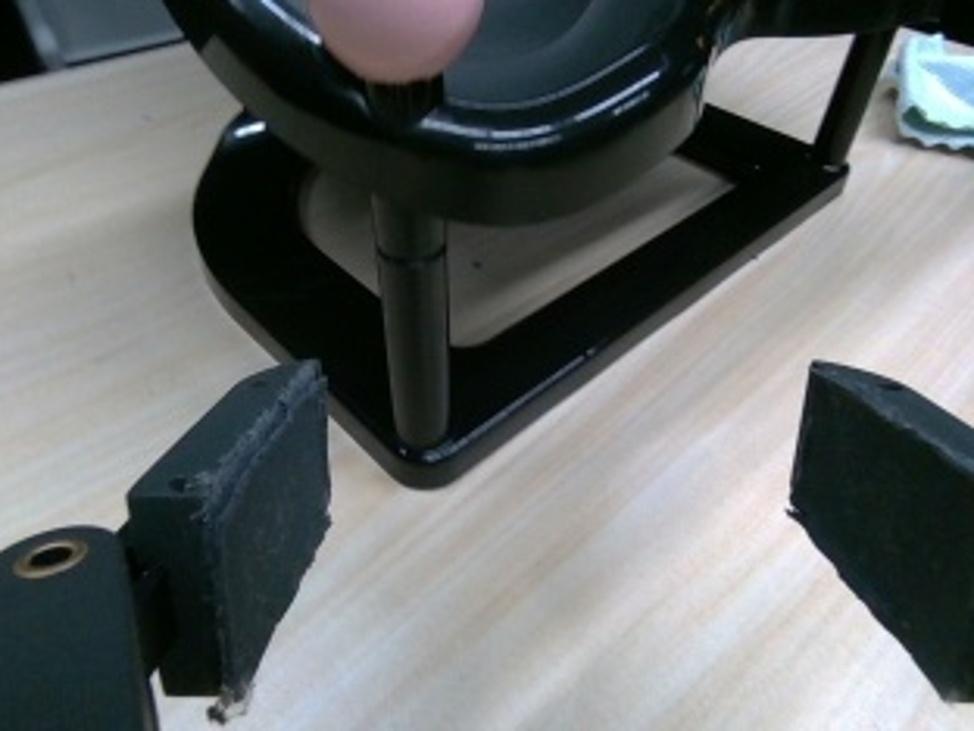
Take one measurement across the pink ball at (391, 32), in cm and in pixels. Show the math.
True size ≈ 2.6 cm
Edge pixels: (319, 32), (472, 32)
Size in the image = 472 - 319 = 153 px
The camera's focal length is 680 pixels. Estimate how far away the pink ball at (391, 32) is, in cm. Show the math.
Depth = focal length * true size / size in the image = 680 * 2.6 / 153 = 11.6 cm
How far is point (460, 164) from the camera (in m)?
0.13
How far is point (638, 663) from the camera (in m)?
0.16
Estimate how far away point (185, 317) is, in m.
0.25
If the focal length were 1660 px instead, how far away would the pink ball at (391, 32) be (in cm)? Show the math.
Depth = focal length * true size / size in the image = 1660 * 2.6 / 153 = 28.2 cm
